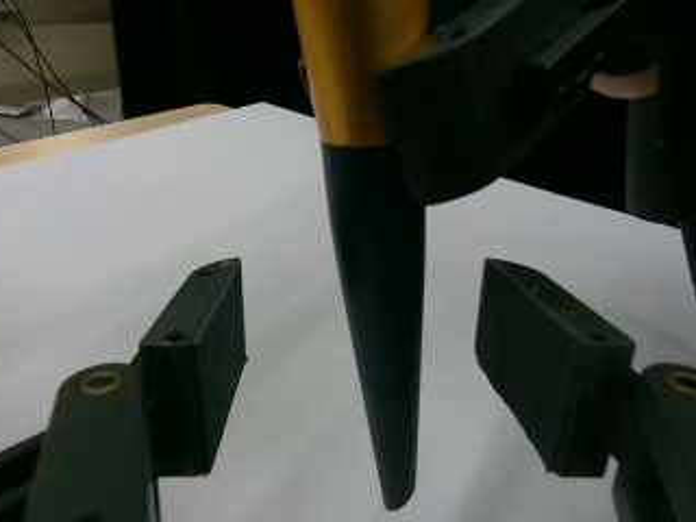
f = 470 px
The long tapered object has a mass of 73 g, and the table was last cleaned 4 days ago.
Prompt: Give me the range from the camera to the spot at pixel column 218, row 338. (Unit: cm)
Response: 7.9 centimetres

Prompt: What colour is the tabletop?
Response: The tabletop is white.

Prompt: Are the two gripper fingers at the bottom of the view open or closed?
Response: They are open, with a gap between them.

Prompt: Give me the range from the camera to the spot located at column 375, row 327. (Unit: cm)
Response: 9.2 centimetres

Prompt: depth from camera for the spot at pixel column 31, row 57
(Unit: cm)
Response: 132.1 centimetres

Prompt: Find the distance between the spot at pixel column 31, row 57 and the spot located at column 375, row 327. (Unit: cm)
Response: 166.2 centimetres

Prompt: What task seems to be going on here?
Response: A long tapered object seems to be being passed from one gripper to another above a table.

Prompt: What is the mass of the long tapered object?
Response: The long tapered object has a mass of 73 g.

